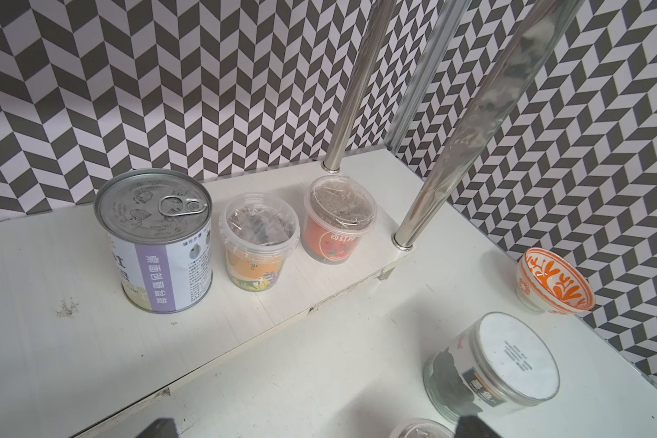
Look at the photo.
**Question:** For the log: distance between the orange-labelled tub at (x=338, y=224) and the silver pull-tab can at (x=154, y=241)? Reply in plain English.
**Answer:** Around 168 mm.

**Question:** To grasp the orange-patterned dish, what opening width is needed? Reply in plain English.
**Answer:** The orange-patterned dish: about 120 mm.

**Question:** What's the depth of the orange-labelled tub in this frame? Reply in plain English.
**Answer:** Depth: 290 mm.

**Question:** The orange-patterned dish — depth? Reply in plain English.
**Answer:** It's roughly 488 mm from the lens.

